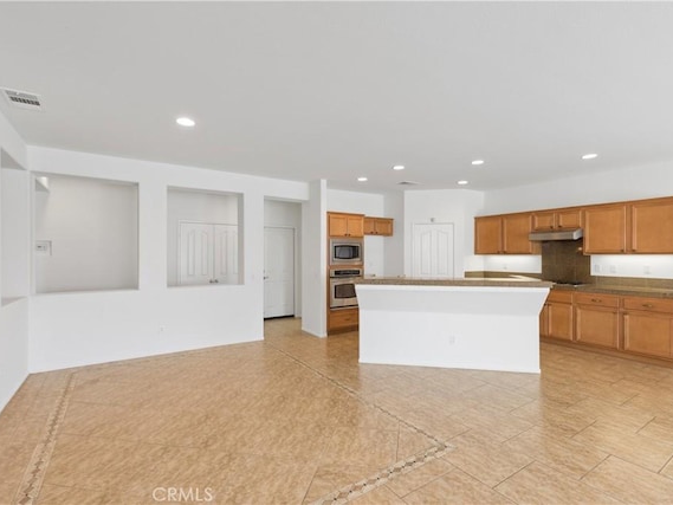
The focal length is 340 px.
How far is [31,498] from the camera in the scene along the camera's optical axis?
2.07 metres

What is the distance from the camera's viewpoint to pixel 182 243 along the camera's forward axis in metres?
6.34

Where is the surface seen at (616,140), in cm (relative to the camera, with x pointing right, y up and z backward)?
(311, 124, -367)

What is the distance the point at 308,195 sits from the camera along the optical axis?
6129 millimetres

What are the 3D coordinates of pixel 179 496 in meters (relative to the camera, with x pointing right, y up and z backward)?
(-0.92, -1.44, -2.05)

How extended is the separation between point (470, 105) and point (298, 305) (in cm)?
587

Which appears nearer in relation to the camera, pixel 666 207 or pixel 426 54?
pixel 426 54

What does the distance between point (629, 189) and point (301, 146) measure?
15.8ft

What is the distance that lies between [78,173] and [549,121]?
5.36 m

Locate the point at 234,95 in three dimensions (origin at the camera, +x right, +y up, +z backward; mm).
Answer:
(-801, 1245, -2740)

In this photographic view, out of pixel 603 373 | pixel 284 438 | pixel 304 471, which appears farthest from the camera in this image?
pixel 603 373

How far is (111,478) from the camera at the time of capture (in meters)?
2.24

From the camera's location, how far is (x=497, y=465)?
226 centimetres

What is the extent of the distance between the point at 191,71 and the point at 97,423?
292cm

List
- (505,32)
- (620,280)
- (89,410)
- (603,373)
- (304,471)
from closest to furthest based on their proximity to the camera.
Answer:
(505,32) → (304,471) → (89,410) → (603,373) → (620,280)

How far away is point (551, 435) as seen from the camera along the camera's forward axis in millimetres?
2594

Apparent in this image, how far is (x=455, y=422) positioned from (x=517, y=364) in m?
1.66

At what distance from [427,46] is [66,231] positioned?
5.99 meters

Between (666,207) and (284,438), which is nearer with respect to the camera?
(284,438)

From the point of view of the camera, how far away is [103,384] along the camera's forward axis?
380cm

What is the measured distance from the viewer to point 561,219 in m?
5.41

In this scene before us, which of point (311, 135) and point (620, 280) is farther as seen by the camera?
point (620, 280)

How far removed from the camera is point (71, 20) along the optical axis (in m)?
1.89
